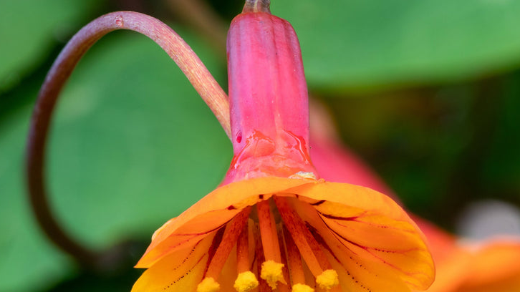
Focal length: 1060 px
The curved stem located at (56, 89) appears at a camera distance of 0.084 meters.
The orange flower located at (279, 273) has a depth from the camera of 0.081 meters.
